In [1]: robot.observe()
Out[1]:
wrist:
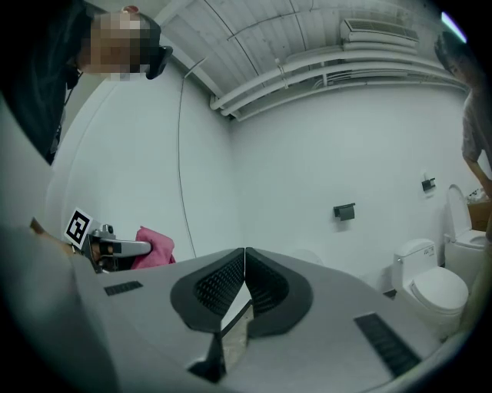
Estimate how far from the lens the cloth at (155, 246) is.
The camera is separated from the cloth at (155, 246) by 7.1in.
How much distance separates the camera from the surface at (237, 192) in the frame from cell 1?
The camera is separated from the surface at (237, 192) in the frame from cell 1 by 57.7in.
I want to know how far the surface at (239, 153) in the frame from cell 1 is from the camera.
The z-distance from the camera to the surface at (239, 153) in the frame from cell 1 is 60.7in.
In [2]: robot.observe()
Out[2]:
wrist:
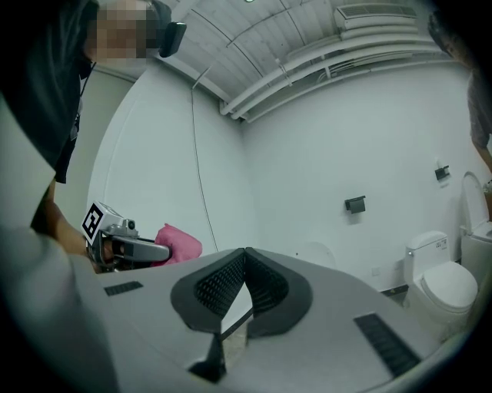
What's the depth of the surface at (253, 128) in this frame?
In camera coordinates, the surface at (253, 128) has a depth of 64.9in.
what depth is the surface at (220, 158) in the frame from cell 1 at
The depth of the surface at (220, 158) in the frame from cell 1 is 51.0in.
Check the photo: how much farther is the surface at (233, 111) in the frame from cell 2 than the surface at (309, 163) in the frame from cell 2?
Relative to the surface at (309, 163) in the frame from cell 2, the surface at (233, 111) in the frame from cell 2 is further back by 10.9in.
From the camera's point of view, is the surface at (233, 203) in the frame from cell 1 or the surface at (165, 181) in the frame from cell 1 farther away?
Between the surface at (233, 203) in the frame from cell 1 and the surface at (165, 181) in the frame from cell 1, the one that lies farther from the camera is the surface at (233, 203) in the frame from cell 1.
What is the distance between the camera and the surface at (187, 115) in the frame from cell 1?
Looking through the camera, the surface at (187, 115) in the frame from cell 1 is about 37.3in away.
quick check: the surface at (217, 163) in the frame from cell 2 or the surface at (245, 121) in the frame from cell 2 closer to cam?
Between the surface at (217, 163) in the frame from cell 2 and the surface at (245, 121) in the frame from cell 2, the one more in the foreground is the surface at (217, 163) in the frame from cell 2.
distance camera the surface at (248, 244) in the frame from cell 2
As far as I can tell, the surface at (248, 244) in the frame from cell 2 is 48.8in from the camera.
